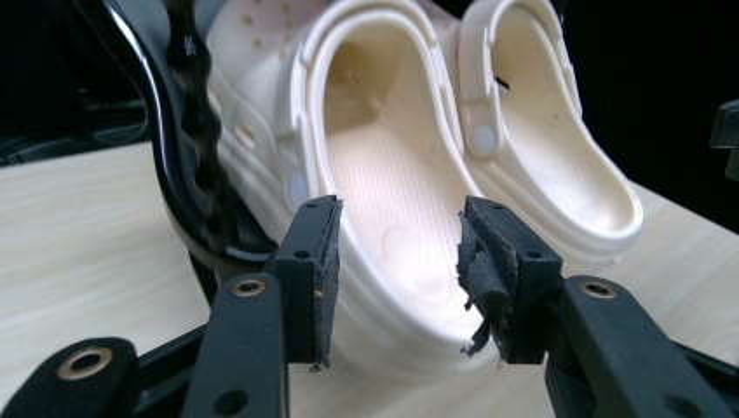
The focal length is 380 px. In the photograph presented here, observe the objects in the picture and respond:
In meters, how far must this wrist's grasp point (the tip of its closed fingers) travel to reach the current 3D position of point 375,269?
0.034

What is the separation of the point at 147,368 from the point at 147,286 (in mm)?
289

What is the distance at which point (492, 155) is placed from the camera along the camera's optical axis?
8.45 inches

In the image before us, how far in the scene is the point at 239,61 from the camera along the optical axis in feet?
0.653

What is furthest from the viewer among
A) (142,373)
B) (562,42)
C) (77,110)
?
(77,110)

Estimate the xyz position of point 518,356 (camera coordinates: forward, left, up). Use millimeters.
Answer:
(79, -31, -31)

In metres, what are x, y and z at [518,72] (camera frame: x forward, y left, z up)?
(0.251, -0.099, 0.092)

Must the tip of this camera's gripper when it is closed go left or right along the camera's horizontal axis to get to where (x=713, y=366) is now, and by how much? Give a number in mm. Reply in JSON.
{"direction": "right", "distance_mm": 45}

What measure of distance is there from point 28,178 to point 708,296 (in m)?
0.706

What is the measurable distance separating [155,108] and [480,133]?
0.195 meters

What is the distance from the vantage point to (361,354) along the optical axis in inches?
6.01

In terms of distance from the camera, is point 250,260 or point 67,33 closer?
point 250,260

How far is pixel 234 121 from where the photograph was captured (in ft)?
0.632

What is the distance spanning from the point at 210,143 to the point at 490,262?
0.437 feet

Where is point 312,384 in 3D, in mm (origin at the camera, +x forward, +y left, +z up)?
(258, 39, -119)

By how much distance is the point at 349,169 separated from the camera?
0.685ft

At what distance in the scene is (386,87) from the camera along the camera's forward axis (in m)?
0.212

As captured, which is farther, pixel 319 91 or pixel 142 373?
pixel 319 91

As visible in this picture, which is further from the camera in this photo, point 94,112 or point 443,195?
point 94,112

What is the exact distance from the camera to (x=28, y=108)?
4.726 ft

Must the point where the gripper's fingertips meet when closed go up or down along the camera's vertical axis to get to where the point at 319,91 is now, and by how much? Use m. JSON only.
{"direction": "up", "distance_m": 0.057}

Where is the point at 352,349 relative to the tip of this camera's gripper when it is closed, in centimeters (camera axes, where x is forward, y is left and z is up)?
(4.0, 1.6, -4.9)

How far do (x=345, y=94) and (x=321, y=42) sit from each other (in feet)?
0.216

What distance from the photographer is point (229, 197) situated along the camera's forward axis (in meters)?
0.192

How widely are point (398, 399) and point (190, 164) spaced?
201mm

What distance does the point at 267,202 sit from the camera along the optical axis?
0.184 meters

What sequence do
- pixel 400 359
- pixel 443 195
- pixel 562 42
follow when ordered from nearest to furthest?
pixel 400 359 < pixel 443 195 < pixel 562 42
